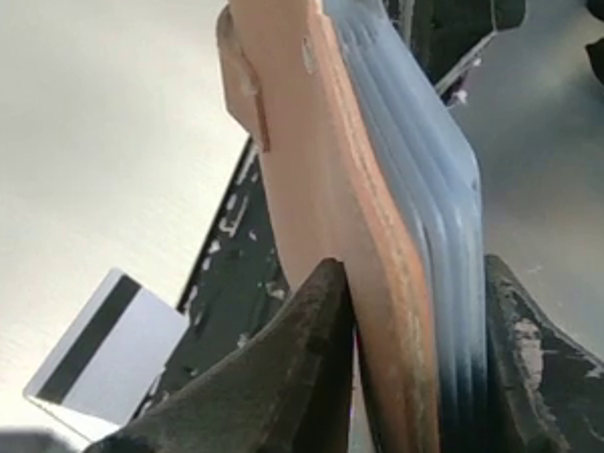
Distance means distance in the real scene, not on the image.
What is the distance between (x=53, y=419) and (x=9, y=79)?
189mm

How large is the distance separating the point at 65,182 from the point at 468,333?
0.431 metres

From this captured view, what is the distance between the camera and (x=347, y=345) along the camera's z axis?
12.0cm

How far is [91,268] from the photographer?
1.650ft

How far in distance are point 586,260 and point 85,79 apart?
17.46 inches

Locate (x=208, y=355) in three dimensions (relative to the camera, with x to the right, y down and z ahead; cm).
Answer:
(-5.2, 7.4, 52.4)

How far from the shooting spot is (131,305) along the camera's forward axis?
1.671ft

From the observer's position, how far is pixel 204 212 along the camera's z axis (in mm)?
552

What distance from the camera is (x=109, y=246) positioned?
513mm

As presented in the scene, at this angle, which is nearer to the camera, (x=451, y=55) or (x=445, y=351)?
(x=445, y=351)

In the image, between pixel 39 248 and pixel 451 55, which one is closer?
pixel 451 55

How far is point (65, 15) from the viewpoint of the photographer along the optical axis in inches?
21.43

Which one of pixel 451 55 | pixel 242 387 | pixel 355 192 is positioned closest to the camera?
pixel 242 387

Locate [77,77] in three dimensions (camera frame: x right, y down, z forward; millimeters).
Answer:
(-131, -90, 536)

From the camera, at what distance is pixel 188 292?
0.529 meters

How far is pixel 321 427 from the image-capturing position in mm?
96

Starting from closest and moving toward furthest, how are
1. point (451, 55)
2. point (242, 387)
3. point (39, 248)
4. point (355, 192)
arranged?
point (242, 387), point (355, 192), point (451, 55), point (39, 248)

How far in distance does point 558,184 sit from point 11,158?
0.461m

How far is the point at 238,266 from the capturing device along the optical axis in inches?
21.74

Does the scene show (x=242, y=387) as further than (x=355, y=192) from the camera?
No

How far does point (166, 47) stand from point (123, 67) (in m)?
0.035

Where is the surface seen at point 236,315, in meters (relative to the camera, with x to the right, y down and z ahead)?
(-0.037, 0.052, 0.542)

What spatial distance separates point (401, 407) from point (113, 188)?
0.435 meters
